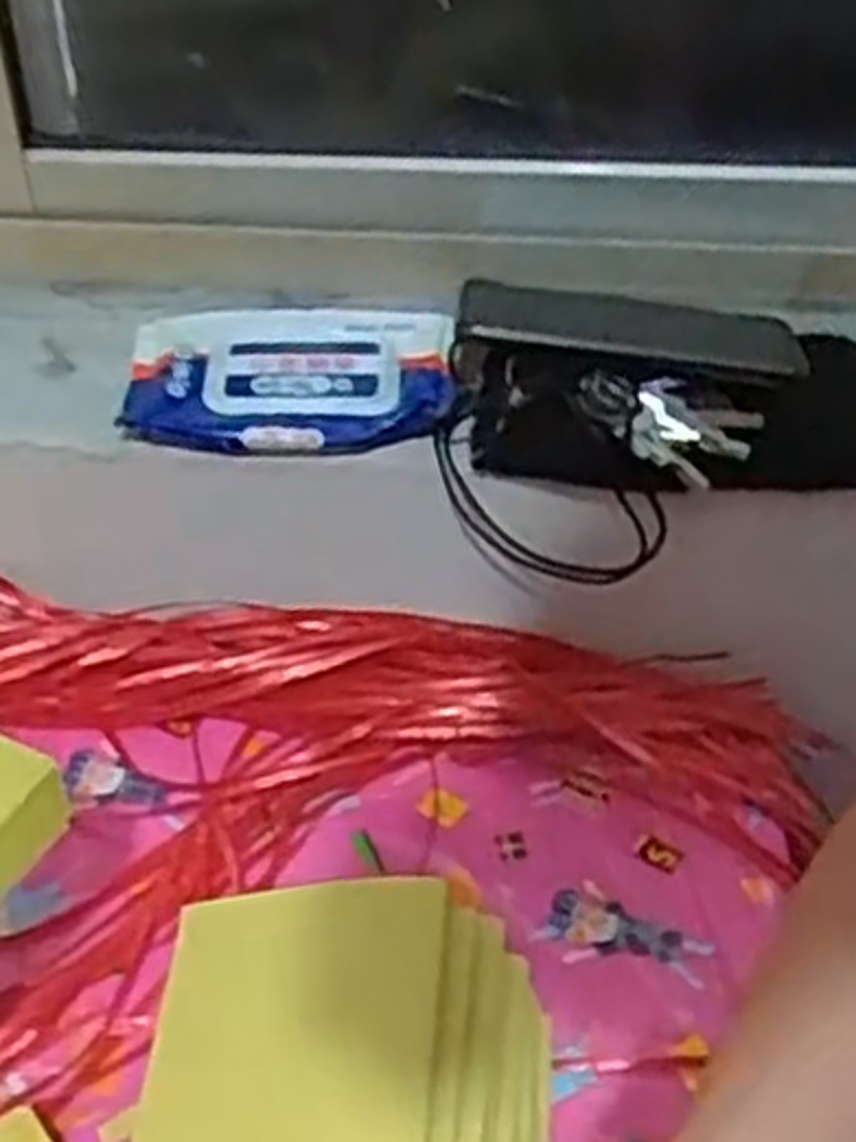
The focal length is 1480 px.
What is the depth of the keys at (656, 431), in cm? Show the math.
Edge pixels: (578, 387), (746, 458)
Actual size: about 8.7 cm
Size in pixels = sqrt((746 - 578)^2 + (458 - 387)^2) = 182 px
Depth = focal length * actual size / size in pixels = 1480 * 8.7 / 182 = 70.7 cm
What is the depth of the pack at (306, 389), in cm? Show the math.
Edge pixels: (125, 387), (454, 387)
Actual size: about 17.3 cm
Size in pixels = 454 - 125 = 329 px
Depth = focal length * actual size / size in pixels = 1480 * 17.3 / 329 = 77.8 cm
